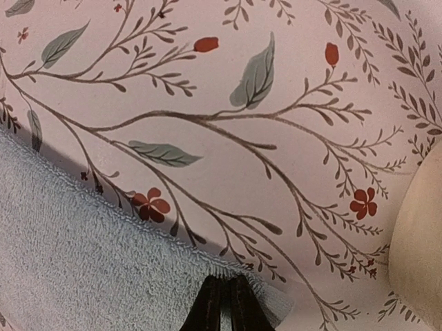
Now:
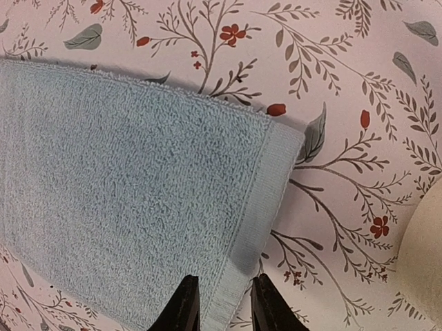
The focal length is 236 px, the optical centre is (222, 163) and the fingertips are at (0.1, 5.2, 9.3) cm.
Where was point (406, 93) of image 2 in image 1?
[387, 28]
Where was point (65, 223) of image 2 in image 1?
out of view
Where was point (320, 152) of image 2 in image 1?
[269, 95]
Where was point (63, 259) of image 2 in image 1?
out of view
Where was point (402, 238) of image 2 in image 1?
[396, 220]
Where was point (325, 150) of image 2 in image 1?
[276, 92]
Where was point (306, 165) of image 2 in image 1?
[248, 113]
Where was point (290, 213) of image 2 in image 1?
[229, 180]
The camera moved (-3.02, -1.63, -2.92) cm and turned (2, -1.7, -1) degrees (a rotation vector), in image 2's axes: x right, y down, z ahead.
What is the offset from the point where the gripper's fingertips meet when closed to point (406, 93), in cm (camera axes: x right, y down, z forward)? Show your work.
Match in image 1: (387, 28)
Lens distortion: too large to triangulate
Estimated depth ≈ 10.5 cm
Right of the camera ≈ 10.9 cm
Down from the camera ≈ -4.2 cm
Offset = (right, down, depth) - fingertips = (10.9, -4.2, 10.5) - (0.1, 5.2, 9.3) = (10.8, -9.4, 1.2) cm
Is that point where the fingertips would close? no
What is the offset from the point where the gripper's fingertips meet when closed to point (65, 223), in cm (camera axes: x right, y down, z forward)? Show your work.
Match in image 1: out of view, so can't triangulate
Estimated depth ≈ 13.0 cm
Right of the camera ≈ -10.4 cm
Down from the camera ≈ 4.0 cm
Offset = (right, down, depth) - fingertips = (-10.4, 4.0, 13.0) - (0.1, 5.2, 9.3) = (-10.5, -1.2, 3.7) cm
Is that point where the fingertips would close? no
